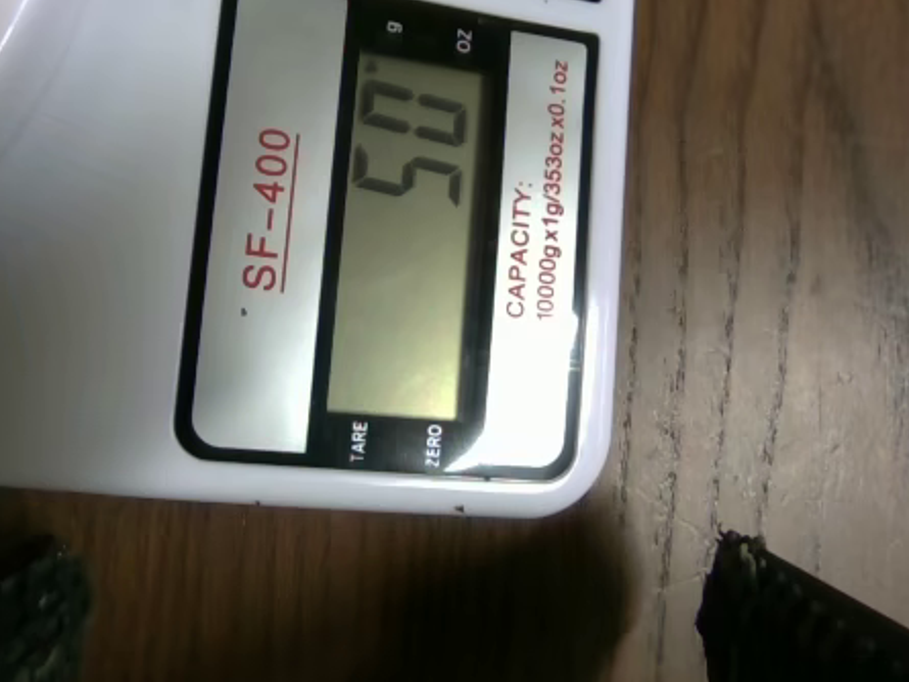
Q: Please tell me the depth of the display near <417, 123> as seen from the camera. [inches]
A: I'd estimate 3.8 in.
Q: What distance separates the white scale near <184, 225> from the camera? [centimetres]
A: It's roughly 9.0 cm from the lens.
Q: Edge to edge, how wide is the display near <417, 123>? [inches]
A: Probably around 0.7 in.
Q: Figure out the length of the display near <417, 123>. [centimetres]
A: Probably 5.2 cm.
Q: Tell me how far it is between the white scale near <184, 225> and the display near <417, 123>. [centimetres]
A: I get 3.7 cm.
